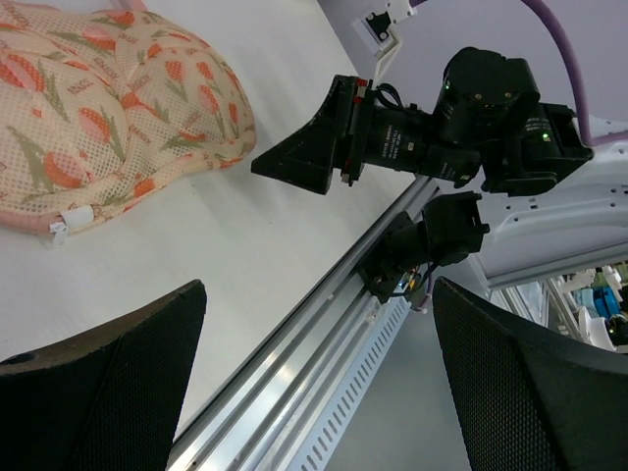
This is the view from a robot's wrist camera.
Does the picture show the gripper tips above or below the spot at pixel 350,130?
In the picture, the gripper tips are below the spot at pixel 350,130.
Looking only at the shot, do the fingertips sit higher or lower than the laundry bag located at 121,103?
The fingertips are lower in the shot.
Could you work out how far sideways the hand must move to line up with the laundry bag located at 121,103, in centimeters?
Measured left/right from the fingertips, the laundry bag located at 121,103 sits 16.9 cm left.
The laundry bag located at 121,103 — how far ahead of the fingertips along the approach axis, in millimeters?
Along where the gripper points, the separation between its tips and the laundry bag located at 121,103 is 218 mm.
